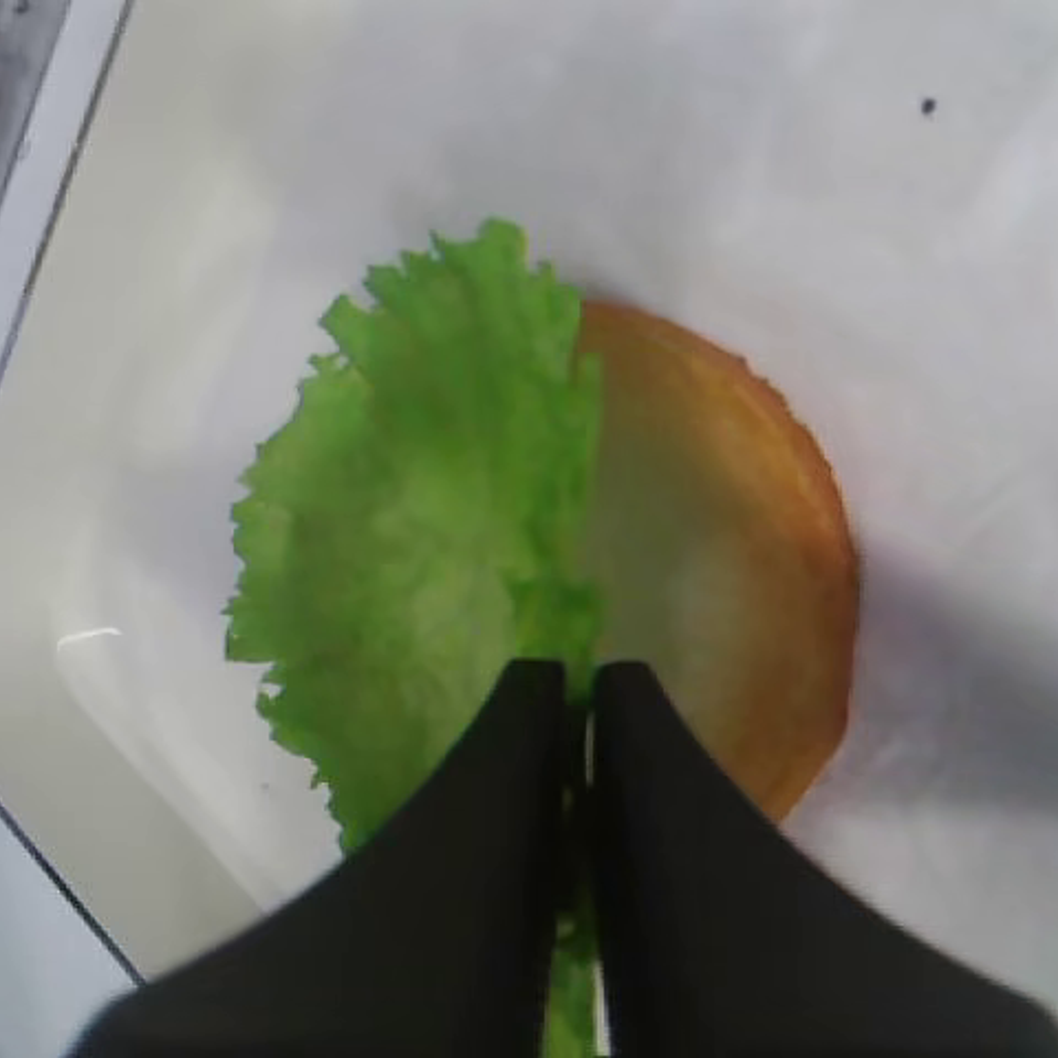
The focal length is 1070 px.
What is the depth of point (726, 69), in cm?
16.4
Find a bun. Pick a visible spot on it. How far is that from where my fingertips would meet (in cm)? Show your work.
Where the fingertips would meet: pixel (588, 716), depth ≈ 12.2 cm
Bun: pixel (721, 552), depth ≈ 15.1 cm
Forward = object depth − fingertip depth = 15.1 − 12.2 = 2.9 cm
Right of the fingertips ≈ 1.9 cm
Down from the fingertips ≈ -1.7 cm
Total distance = √(forward² + right² + down²) = √(2.9² + 1.9² + (-1.7)²) = 3.9 cm
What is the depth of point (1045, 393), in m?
0.146
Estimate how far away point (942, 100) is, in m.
0.149
